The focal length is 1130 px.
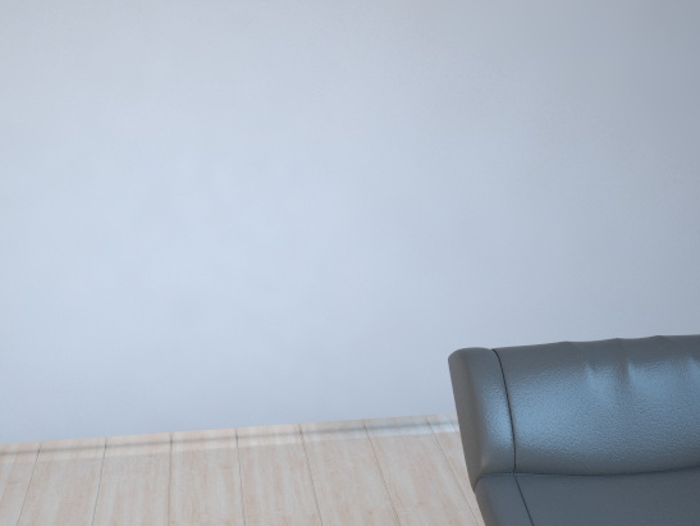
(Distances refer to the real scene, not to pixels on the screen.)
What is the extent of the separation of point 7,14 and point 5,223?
0.71 metres

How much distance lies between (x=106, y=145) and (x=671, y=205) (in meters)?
2.08

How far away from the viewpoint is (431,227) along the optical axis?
13.7ft

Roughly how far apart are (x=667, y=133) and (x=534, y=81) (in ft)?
1.79

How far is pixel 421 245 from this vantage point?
13.8 feet

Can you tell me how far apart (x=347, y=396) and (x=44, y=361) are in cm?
114

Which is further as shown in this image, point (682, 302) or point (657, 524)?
point (682, 302)

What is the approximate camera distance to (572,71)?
13.5 ft

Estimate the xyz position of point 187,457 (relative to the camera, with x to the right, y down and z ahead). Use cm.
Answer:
(-60, 72, 415)

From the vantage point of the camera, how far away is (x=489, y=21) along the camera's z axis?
401 centimetres

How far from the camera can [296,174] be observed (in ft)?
13.4

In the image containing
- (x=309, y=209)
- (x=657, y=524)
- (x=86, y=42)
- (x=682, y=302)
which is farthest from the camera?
(x=682, y=302)

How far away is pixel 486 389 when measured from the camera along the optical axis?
2.41 meters

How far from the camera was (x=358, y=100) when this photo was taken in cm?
403

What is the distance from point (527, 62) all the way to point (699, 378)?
186cm

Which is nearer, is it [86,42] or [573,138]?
[86,42]

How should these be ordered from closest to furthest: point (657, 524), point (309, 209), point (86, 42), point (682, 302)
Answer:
point (657, 524)
point (86, 42)
point (309, 209)
point (682, 302)

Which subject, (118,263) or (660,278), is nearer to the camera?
(118,263)

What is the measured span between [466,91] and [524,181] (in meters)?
0.40

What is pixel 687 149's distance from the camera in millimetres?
4238

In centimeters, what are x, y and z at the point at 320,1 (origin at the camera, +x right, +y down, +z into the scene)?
(-10, -88, 392)

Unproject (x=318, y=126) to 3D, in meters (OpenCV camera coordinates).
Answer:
(-0.11, -0.48, 4.03)

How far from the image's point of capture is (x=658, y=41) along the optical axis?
4.11 metres
